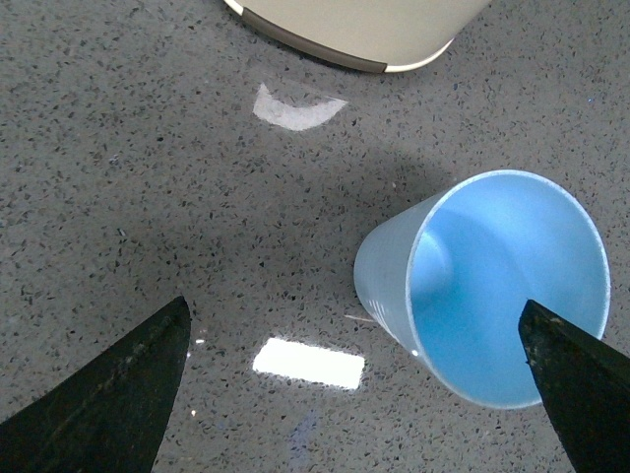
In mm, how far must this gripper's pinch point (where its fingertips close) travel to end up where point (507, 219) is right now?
92

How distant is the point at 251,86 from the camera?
0.190 m

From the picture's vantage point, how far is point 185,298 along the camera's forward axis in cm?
18.0

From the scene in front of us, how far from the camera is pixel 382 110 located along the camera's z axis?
0.207 meters

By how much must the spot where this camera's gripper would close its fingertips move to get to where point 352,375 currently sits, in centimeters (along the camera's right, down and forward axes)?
(0.9, 4.9, 9.6)

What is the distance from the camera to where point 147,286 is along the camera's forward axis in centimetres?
17.6

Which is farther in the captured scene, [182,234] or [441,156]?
[441,156]

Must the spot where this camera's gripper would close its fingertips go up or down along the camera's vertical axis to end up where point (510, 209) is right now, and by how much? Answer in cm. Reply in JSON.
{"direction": "up", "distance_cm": 3.1}

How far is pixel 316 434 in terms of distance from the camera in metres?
0.192

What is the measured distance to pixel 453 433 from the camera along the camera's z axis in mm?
210

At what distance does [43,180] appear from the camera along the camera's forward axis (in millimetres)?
168

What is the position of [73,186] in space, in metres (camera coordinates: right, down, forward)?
(-0.105, -0.024, 0.170)

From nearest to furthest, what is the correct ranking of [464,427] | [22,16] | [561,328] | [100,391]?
1. [100,391]
2. [561,328]
3. [22,16]
4. [464,427]

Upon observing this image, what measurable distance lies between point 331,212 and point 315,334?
6.1 cm

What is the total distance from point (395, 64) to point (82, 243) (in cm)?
16.3

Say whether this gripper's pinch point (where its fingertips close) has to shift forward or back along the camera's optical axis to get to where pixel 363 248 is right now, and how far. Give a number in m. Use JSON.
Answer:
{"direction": "forward", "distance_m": 0.085}

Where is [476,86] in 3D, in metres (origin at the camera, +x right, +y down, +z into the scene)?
(0.092, -0.088, 0.221)

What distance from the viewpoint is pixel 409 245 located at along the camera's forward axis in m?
0.122

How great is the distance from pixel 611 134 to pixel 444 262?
148 millimetres

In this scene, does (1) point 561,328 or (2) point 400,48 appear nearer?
(1) point 561,328

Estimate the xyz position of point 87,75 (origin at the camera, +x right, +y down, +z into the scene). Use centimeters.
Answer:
(-10.1, -7.4, 17.3)

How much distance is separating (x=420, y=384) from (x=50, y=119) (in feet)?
0.713

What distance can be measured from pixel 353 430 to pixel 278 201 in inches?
4.74

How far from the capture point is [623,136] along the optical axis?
0.806ft

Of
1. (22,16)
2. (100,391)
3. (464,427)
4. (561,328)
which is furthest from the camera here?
(464,427)

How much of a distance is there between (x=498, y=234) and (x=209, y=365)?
14.2 centimetres

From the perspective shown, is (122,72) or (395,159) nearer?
(122,72)
